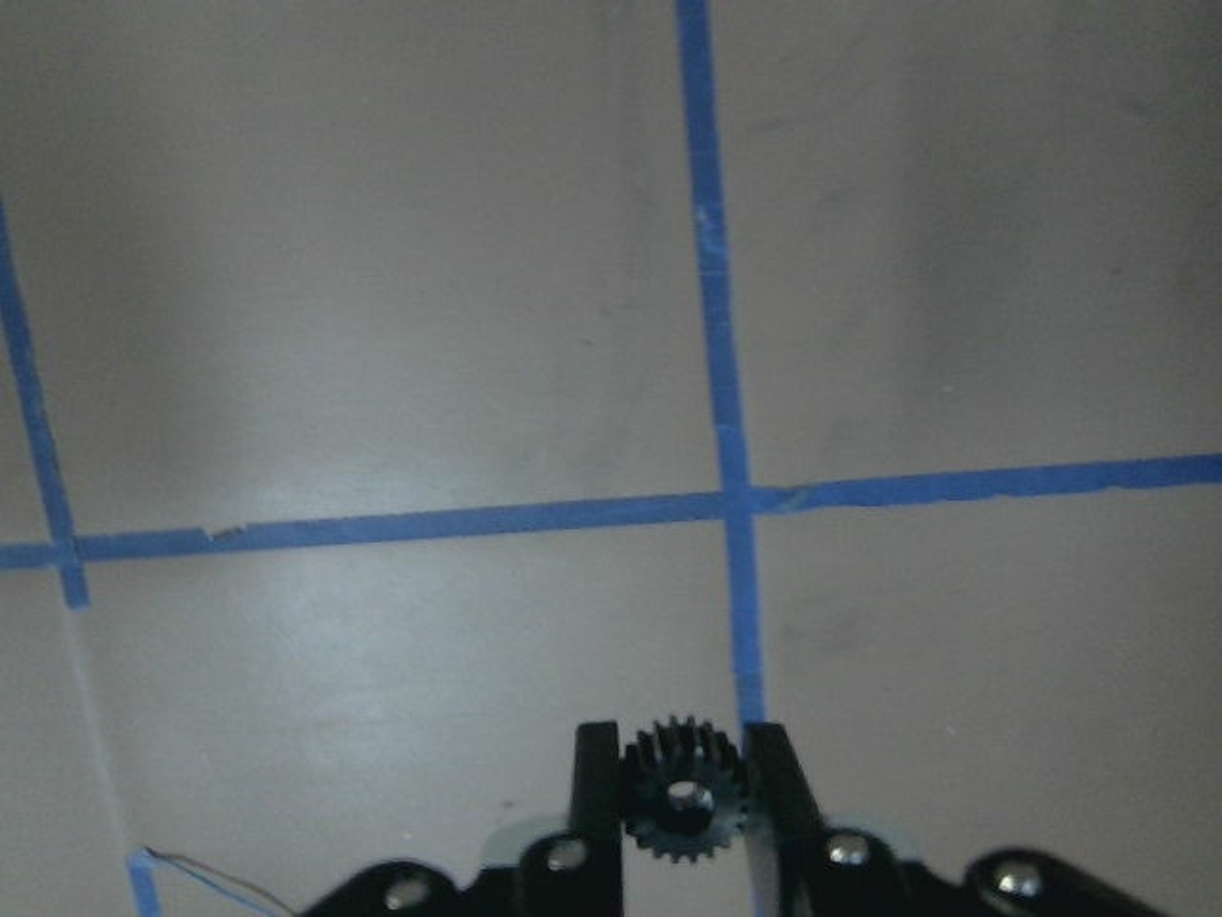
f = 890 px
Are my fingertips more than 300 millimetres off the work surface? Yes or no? No
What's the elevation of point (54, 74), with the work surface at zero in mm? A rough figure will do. 0 millimetres
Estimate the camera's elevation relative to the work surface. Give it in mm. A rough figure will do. 297 millimetres
